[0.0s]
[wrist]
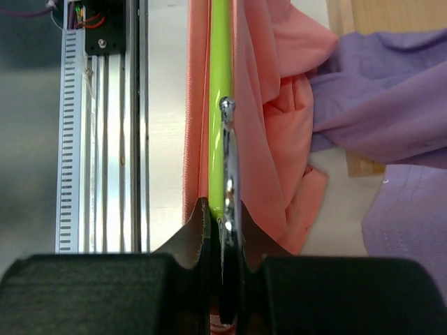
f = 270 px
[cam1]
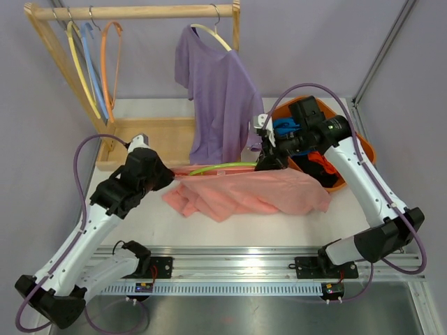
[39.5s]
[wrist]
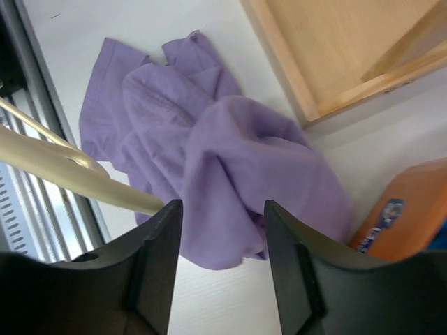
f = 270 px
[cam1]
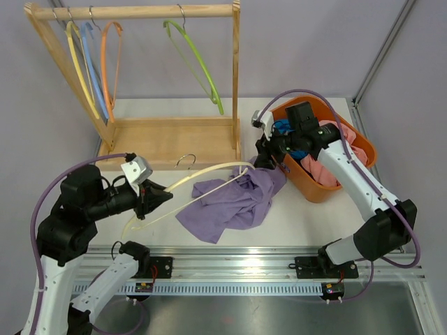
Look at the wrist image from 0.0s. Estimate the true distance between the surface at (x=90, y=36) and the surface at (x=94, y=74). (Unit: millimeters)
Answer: 70 mm
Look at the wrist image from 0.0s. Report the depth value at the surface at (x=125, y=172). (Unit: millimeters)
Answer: 443 mm
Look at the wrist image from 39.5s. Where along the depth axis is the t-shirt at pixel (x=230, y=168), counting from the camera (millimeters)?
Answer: 256 mm
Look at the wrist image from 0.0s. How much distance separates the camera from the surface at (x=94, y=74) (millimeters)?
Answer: 469 mm
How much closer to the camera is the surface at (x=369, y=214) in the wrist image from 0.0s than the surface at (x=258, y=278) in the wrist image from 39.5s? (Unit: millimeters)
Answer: 214 mm
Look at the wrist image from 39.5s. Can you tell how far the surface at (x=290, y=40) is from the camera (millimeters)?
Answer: 361 mm
